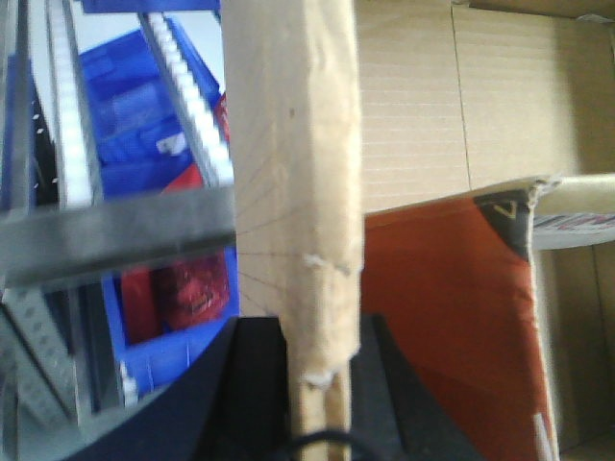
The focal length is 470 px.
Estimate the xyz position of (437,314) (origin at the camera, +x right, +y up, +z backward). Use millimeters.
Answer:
(49, -37, -168)

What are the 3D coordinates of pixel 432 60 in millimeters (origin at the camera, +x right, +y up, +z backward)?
(89, 98, -314)

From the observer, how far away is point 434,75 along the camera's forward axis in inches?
12.37

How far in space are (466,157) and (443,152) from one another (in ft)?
0.060

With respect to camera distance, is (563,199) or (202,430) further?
(563,199)

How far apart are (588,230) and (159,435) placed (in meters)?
0.225

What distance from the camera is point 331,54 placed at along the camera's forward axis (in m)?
0.072

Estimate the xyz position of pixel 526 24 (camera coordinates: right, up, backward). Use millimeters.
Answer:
(163, 132, -342)

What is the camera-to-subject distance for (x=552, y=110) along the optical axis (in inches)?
13.60

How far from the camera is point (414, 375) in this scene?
0.278ft

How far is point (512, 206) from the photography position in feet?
0.431

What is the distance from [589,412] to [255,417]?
334 mm

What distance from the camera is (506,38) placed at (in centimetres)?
33.5

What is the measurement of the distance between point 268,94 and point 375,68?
0.748 ft

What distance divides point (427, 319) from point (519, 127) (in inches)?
8.45

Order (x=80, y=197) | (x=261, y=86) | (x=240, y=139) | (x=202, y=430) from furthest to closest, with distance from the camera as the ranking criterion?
(x=80, y=197), (x=240, y=139), (x=261, y=86), (x=202, y=430)

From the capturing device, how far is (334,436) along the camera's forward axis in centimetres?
7.1

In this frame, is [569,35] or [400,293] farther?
[569,35]

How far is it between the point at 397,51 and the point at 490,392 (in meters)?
0.223

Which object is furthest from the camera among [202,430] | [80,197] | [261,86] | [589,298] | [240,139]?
[80,197]

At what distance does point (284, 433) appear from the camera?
0.081 metres

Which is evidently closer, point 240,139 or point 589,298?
point 240,139

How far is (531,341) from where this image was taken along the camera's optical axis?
5.21 inches
